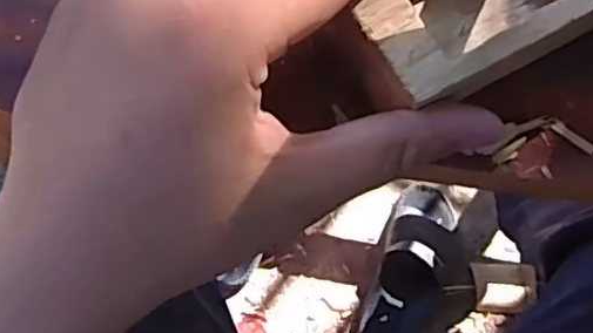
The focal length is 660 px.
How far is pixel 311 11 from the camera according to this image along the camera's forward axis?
167 millimetres

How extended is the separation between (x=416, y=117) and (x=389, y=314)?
904mm

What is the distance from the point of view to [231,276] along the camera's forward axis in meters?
1.047

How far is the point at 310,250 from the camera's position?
3.595ft

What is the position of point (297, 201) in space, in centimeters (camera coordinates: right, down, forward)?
(0.0, 0.9, 17.9)

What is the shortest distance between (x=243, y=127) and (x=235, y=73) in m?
0.015

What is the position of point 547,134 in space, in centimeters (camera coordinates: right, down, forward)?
(8.0, -1.1, 22.0)

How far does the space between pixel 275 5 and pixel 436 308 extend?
95.6cm

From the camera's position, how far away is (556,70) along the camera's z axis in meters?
0.222

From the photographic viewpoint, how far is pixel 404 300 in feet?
3.453

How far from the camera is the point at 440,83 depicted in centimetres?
18.0

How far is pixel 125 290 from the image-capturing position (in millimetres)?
177

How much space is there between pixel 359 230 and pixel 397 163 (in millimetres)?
923

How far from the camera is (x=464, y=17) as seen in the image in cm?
19.5

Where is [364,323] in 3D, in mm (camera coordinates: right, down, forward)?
(100, 235, 1063)

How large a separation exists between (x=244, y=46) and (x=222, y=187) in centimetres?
3.6

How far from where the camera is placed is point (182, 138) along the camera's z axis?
158 millimetres
